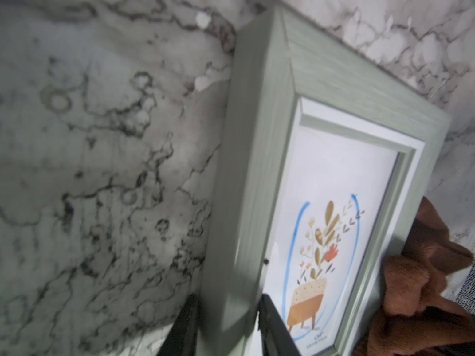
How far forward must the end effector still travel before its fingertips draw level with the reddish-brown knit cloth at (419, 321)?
Around 0.037 m to go.
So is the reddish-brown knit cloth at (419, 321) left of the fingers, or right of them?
The answer is right.
